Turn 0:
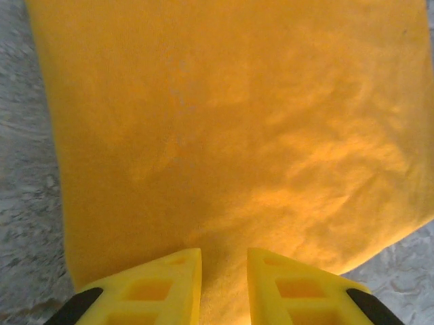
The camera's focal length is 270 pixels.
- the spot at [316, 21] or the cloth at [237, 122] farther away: the spot at [316, 21]
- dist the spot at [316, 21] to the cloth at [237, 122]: 85 mm
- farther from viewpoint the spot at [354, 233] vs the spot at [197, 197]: the spot at [354, 233]
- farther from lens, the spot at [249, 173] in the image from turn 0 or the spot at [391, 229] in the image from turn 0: the spot at [391, 229] in the image from turn 0
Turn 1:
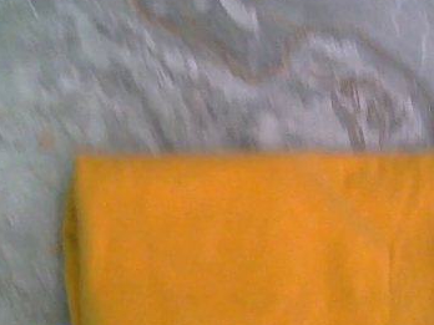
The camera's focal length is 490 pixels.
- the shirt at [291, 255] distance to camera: 215 mm
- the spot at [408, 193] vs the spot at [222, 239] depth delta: 62 mm
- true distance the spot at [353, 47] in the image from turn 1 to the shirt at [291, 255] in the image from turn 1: 140 mm
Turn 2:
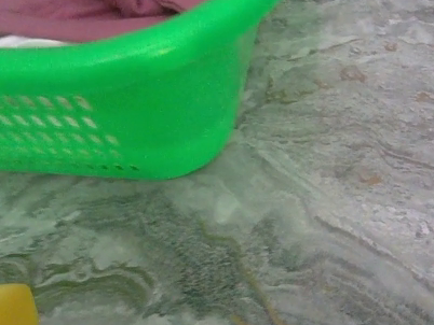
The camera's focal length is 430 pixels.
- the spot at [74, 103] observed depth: 143 mm
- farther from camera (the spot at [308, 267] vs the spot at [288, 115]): the spot at [288, 115]
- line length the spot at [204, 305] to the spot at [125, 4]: 140 mm
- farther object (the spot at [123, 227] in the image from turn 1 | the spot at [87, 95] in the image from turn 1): the spot at [87, 95] in the image from turn 1
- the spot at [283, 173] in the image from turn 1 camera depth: 230 mm
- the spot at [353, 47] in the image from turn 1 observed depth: 290 mm
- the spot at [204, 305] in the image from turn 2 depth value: 163 mm
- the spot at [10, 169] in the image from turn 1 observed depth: 204 mm
